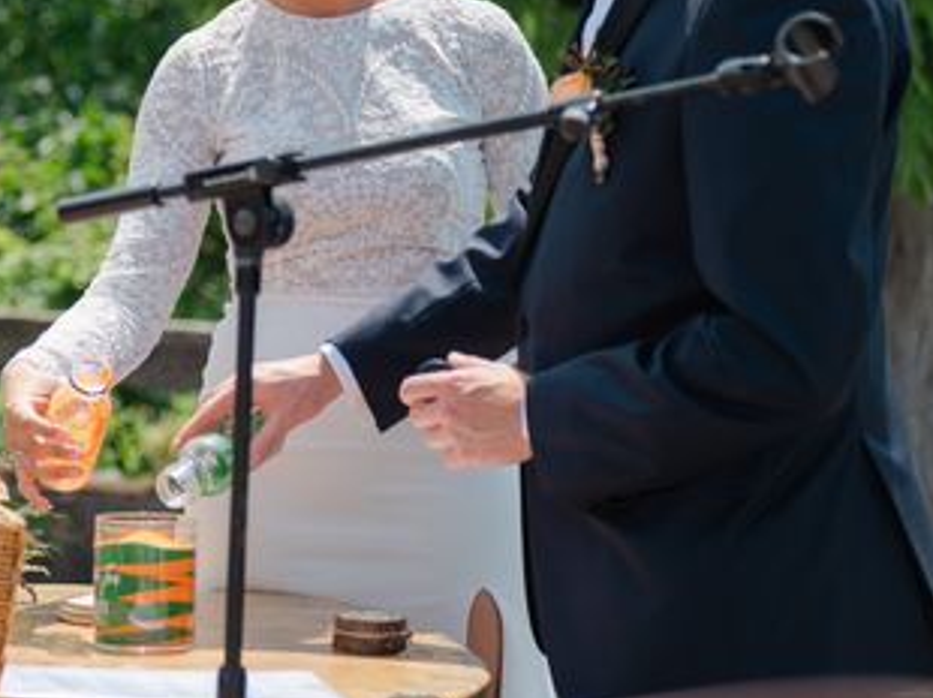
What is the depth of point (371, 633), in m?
3.568
